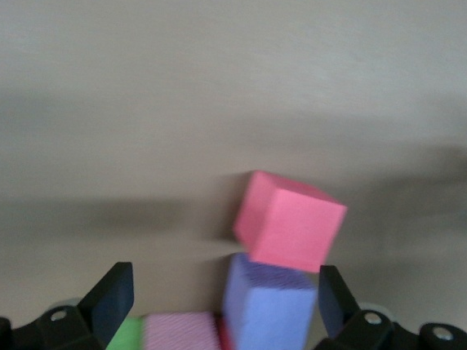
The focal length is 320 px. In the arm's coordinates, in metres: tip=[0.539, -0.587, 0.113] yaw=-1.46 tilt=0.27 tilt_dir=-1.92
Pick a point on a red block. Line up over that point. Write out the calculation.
Red block: at (288, 223)
Going straight down, the gripper lands at: (201, 206)
Offset right in the picture ≈ 0.055 m
Offset up in the picture ≈ 0.005 m (measured parallel to the ground, though from here the point appears below the landing spot)
Picture right, in the arm's axes = (cos(yaw), sin(yaw)) = (cos(-1.46), sin(-1.46)) = (0.111, -0.994)
Picture up, in the arm's axes = (-sin(yaw), cos(yaw)) = (0.994, 0.111)
Move = offset right × picture right + offset up × picture up = 0.055 × (0.111, -0.994) + 0.005 × (0.994, 0.111) = (0.011, -0.054) m
New position = tip + move = (0.539, -0.587) + (0.011, -0.054) = (0.550, -0.641) m
Distance to move = √(0.011² + (-0.054)²) = 0.055 m
Lined up already (within 0.02 m)? 0.055 ≥ 0.02, so no
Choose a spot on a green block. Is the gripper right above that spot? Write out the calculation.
Green block: at (125, 342)
Going straight down, the gripper lands at: (201, 206)
Offset right in the picture ≈ -0.071 m
Offset up in the picture ≈ -0.102 m
Picture right, in the arm's axes = (cos(yaw), sin(yaw)) = (cos(-1.46), sin(-1.46)) = (0.111, -0.994)
Picture up, in the arm's axes = (-sin(yaw), cos(yaw)) = (0.994, 0.111)
Move = offset right × picture right + offset up × picture up = -0.071 × (0.111, -0.994) + (-0.102) × (0.994, 0.111) = (-0.109, 0.059) m
New position = tip + move = (0.539, -0.587) + (-0.109, 0.059) = (0.430, -0.528) m
Distance to move = √((-0.109)² + 0.059²) = 0.124 m
Lined up (within 0.02 m)? 0.124 ≥ 0.02, so no
